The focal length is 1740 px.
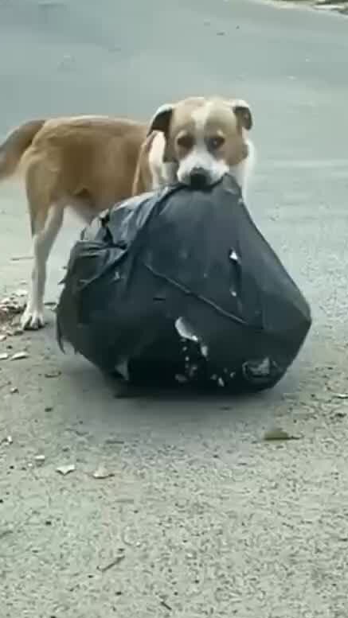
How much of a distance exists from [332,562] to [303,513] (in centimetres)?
36

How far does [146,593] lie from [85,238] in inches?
77.8

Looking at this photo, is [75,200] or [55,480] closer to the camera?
[55,480]

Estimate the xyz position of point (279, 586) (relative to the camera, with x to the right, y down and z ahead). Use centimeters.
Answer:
(27, 71, 445)

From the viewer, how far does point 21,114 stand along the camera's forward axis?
13.9 metres

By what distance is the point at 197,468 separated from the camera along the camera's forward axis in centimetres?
533

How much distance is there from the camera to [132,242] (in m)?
5.91

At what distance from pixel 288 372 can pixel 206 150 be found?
86 cm

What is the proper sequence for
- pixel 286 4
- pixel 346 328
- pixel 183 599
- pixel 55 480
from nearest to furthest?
pixel 183 599, pixel 55 480, pixel 346 328, pixel 286 4

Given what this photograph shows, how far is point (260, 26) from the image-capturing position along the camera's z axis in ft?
68.5

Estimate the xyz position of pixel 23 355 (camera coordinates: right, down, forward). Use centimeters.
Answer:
(-58, 18, 666)

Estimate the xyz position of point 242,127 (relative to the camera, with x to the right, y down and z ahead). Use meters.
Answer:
(0.26, -0.69, 6.61)

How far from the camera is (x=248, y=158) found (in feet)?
21.6

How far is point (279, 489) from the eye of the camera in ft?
16.7

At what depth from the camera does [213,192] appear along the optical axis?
6067mm

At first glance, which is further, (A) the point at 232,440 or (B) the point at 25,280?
(B) the point at 25,280

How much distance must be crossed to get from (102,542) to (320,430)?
108cm

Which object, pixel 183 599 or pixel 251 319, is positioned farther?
pixel 251 319

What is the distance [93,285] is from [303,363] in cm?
91

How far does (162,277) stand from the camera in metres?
5.83

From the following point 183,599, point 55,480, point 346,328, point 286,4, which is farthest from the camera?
point 286,4

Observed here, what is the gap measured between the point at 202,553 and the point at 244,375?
4.14 ft

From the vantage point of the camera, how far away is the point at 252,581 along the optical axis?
4.50m
